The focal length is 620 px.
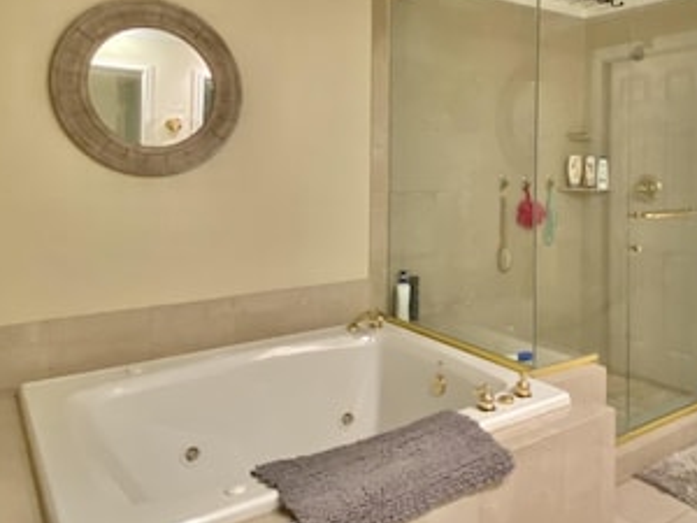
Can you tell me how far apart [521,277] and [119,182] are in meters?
1.84

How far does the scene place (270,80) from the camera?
2.64 meters

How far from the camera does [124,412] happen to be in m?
2.29

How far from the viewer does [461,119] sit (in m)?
2.95

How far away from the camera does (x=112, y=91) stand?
2.33 metres

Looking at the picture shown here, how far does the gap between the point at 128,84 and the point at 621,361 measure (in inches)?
106

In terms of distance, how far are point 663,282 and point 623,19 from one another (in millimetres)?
1424

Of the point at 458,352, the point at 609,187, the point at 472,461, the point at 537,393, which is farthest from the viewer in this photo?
the point at 609,187

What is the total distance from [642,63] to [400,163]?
1405 mm

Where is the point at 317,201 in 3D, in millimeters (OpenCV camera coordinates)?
(-123, -291, 2836)

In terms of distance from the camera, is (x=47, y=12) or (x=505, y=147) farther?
(x=505, y=147)

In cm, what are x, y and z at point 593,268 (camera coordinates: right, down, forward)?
(133, 3, 324)

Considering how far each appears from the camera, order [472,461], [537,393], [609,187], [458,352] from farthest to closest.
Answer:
[609,187] → [458,352] → [537,393] → [472,461]

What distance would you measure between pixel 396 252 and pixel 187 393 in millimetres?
1166

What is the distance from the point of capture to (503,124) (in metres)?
2.87

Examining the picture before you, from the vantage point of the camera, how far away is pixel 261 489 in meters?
1.63

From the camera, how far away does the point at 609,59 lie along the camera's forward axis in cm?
304

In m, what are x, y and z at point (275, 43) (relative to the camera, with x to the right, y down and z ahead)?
(-0.30, -0.95, 2.62)

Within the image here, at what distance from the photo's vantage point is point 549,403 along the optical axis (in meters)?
2.04

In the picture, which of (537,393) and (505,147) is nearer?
(537,393)

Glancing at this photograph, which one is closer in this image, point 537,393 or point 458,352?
point 537,393

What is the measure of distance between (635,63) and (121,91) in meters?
2.48

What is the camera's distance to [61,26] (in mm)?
2220
